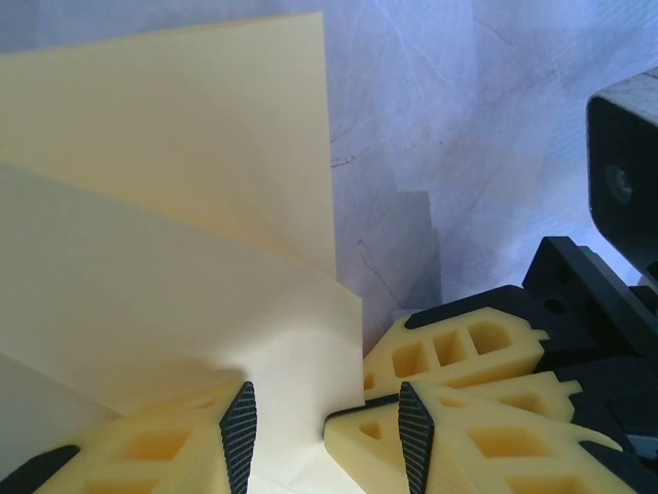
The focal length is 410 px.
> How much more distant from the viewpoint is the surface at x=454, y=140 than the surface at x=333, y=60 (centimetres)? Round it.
4 centimeters
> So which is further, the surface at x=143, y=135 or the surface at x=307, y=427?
the surface at x=307, y=427
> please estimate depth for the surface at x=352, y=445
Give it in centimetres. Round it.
11 centimeters
